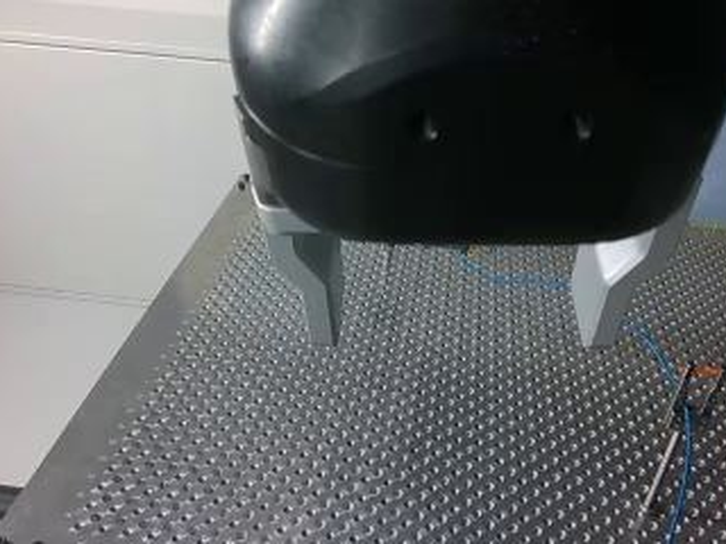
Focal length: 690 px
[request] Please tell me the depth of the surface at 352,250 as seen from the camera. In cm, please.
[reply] Roughly 92.8 centimetres
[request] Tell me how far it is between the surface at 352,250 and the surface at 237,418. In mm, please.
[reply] Roughly 327 millimetres
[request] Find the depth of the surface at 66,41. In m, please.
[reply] Roughly 1.564 metres
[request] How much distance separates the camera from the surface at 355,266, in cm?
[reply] Roughly 89.6 centimetres
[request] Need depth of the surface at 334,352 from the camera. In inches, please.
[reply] Roughly 29.6 inches
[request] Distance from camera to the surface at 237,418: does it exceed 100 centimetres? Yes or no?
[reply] No
